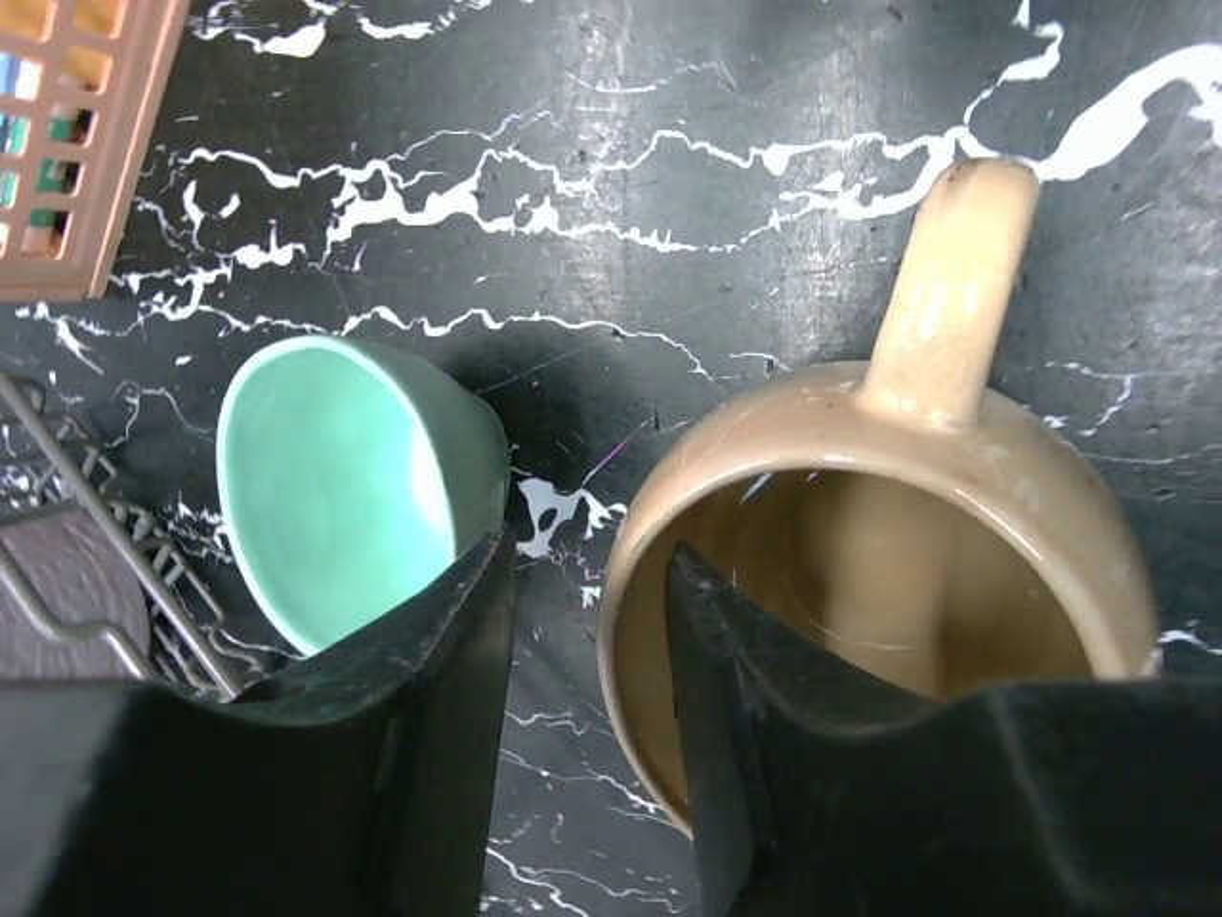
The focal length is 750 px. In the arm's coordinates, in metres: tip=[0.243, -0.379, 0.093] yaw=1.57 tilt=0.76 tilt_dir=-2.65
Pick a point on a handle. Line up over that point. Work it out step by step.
Handle: at (936, 344)
Going straight down, the gripper lands at: (701, 475)
Gap right in the image ≈ 0.060 m
Gap up in the image ≈ 0.044 m
Image right, in the arm's axes = (cos(yaw), sin(yaw)) = (cos(1.57), sin(1.57)) = (0.001, 1.000)
Image up, in the arm's axes = (-sin(yaw), cos(yaw)) = (-1.000, 0.001)
Move = gap right * image right + gap up * image up = 0.060 * (0.001, 1.000) + 0.044 * (-1.000, 0.001) = (-0.044, 0.060) m
Goal = tip + move = (0.243, -0.379) + (-0.044, 0.060) = (0.199, -0.319) m
Length of the move = sqrt((-0.044)^2 + 0.060^2) = 0.074 m
Already lined up (within 0.02 m)? 0.074 >= 0.02, so no
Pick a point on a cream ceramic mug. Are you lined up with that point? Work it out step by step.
Cream ceramic mug: at (881, 501)
Going straight down, the gripper lands at: (701, 475)
Gap right in the image ≈ 0.050 m
Gap up in the image ≈ 0.001 m
Image right, in the arm's axes = (cos(yaw), sin(yaw)) = (cos(1.57), sin(1.57)) = (0.001, 1.000)
Image up, in the arm's axes = (-sin(yaw), cos(yaw)) = (-1.000, 0.001)
Move = gap right * image right + gap up * image up = 0.050 * (0.001, 1.000) + 0.001 * (-1.000, 0.001) = (-0.001, 0.050) m
Goal = tip + move = (0.243, -0.379) + (-0.001, 0.050) = (0.242, -0.329) m
Length of the move = sqrt((-0.001)^2 + 0.050^2) = 0.050 m
Lined up (within 0.02 m)? 0.050 >= 0.02, so no
